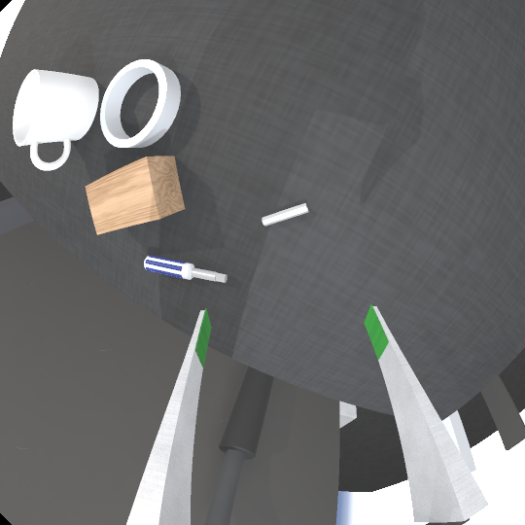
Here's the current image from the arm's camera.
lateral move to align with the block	0.127 m to the left
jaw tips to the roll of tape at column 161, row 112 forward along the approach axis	0.117 m
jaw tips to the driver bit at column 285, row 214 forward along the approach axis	0.094 m
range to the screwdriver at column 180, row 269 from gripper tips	0.144 m
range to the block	0.170 m
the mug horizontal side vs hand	left
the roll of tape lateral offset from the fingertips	0.104 m to the left
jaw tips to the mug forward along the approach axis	0.131 m
